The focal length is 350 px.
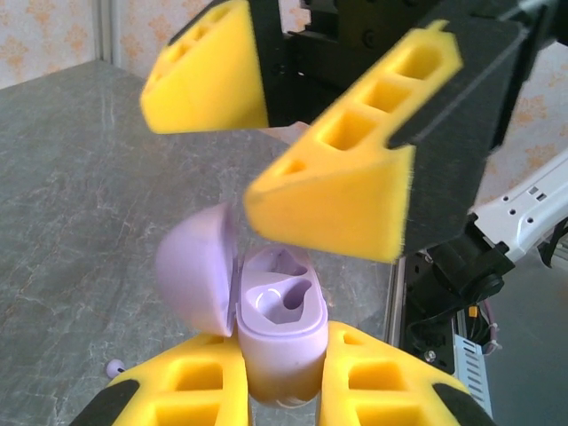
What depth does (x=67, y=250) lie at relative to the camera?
0.40 m

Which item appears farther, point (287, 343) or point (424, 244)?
point (424, 244)

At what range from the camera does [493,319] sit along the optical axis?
0.53 m

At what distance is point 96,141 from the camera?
55.2cm

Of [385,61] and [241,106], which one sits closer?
[385,61]

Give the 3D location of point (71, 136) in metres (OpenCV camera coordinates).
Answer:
(-0.327, -0.122, 0.543)

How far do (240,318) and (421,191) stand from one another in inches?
1.91

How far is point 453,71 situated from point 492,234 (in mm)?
374

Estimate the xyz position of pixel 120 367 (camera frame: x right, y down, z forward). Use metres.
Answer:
(-0.146, 0.141, 0.317)

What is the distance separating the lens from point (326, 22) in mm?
156

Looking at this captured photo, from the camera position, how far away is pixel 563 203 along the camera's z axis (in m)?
0.35

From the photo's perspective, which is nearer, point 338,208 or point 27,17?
point 338,208

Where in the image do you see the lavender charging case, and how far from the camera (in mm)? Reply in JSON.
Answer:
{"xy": [277, 324], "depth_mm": 71}

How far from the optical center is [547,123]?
0.60m

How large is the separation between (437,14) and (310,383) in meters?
0.09

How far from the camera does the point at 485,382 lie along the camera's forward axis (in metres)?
0.44

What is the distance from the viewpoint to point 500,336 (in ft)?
1.66

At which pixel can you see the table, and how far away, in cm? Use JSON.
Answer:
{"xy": [80, 195], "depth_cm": 46.3}

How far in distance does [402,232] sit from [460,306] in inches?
16.78
